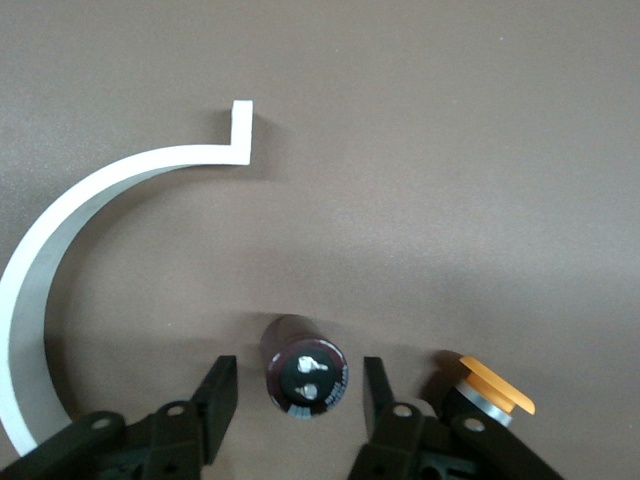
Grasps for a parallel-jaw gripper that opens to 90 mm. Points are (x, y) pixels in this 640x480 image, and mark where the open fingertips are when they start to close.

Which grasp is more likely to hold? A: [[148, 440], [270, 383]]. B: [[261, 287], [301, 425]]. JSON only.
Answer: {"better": "B", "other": "finger_hits_object"}

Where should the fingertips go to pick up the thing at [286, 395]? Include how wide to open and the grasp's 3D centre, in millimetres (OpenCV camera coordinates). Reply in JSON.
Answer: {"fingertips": [[239, 379], [353, 325]], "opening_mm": 52, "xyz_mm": [-11, 45, 161]}

